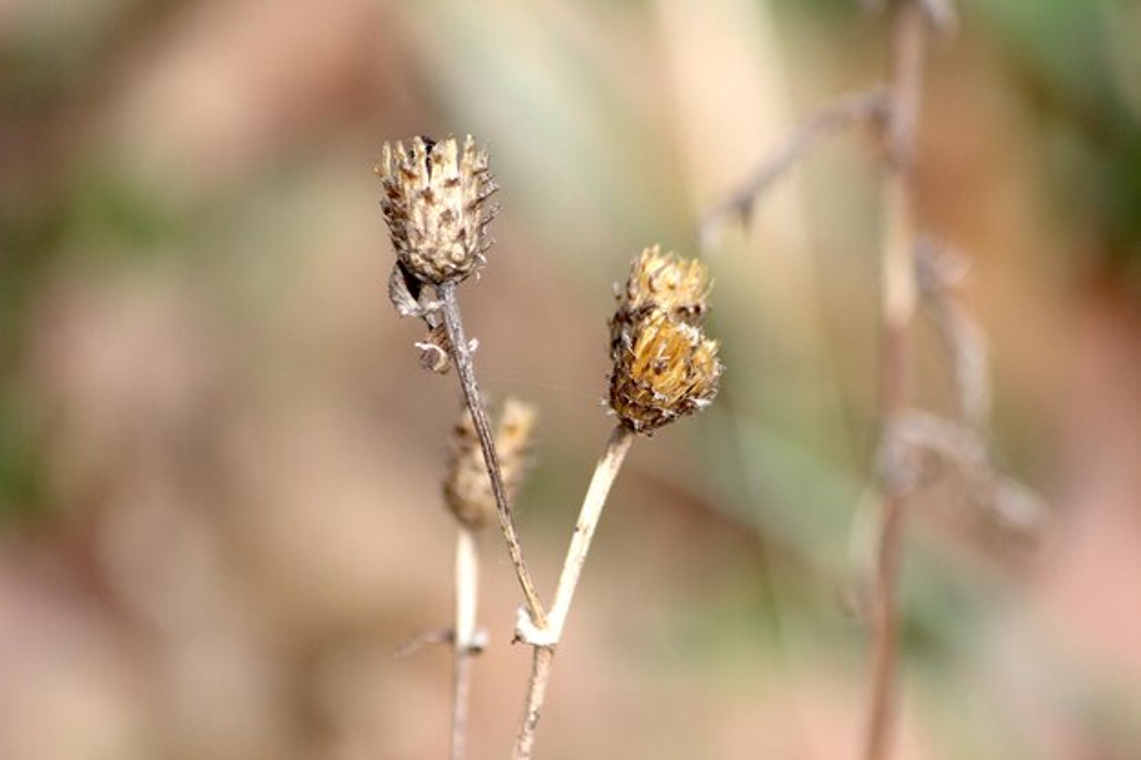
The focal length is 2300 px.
How far off is the yellow dried flower head at 436,206 from whoever took this picture? (Unit: inches)
about 7.6 inches
the depth at the dried seed pod at 662,343? (Unit: inches)
about 7.9 inches
The thin plant stem at 487,443 — depth? (Unit: inches)
about 7.5 inches
If I'm looking through this camera, how far away is the point at 431,215? (Unit: inches)
about 7.6 inches
If I'm looking through this camera, how far away is the point at 695,383? (Unit: inches)
about 7.9 inches
